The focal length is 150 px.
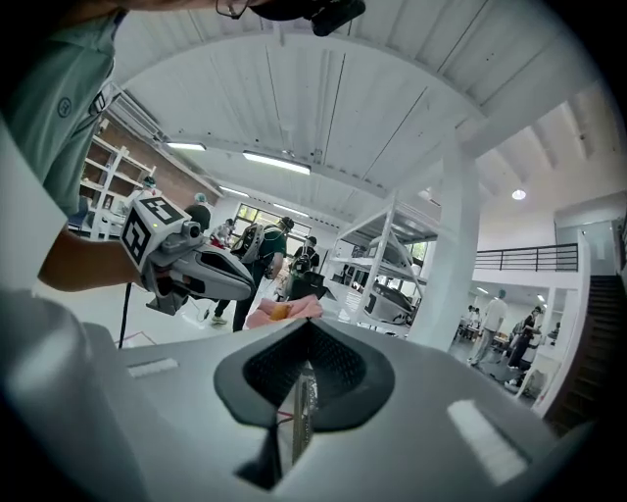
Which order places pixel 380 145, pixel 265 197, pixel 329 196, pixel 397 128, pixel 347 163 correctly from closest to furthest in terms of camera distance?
pixel 397 128 → pixel 380 145 → pixel 347 163 → pixel 329 196 → pixel 265 197

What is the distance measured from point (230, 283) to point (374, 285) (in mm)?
1248

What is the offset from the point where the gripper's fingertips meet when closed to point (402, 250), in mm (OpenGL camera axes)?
(672, 22, -897)

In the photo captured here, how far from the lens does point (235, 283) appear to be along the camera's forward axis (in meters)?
0.18

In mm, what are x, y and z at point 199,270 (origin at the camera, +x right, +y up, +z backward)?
(-147, -31, -166)

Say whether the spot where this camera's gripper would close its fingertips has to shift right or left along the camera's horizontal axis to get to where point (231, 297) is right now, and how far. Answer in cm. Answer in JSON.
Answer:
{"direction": "left", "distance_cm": 10.1}

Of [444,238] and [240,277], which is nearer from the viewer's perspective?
[240,277]

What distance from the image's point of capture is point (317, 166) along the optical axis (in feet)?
8.11

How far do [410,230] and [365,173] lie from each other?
1.42 meters

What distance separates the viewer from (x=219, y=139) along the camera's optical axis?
2401 millimetres

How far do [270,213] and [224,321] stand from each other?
3.95 meters

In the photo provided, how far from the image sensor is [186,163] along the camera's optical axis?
11.491 ft

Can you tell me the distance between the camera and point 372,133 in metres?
1.46

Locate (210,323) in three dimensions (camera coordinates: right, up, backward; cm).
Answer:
(-143.4, -108.0, -171.6)

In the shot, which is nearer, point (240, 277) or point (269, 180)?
point (240, 277)

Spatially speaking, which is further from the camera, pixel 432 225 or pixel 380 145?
pixel 380 145

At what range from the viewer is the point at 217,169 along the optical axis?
3851mm

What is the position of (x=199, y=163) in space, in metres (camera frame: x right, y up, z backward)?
(-3.565, 2.625, -3.674)

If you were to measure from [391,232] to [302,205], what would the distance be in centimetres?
372.2

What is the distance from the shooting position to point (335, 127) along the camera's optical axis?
1.57m

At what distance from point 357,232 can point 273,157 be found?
1764mm

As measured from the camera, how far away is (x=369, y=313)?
1075 millimetres

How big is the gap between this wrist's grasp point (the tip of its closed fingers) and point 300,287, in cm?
196.3

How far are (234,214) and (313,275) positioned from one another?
176.36 inches

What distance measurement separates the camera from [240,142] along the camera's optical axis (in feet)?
7.88

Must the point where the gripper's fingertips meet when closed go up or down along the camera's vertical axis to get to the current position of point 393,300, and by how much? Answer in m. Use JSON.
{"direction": "down", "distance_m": 0.368}

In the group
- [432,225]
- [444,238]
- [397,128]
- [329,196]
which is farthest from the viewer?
[329,196]
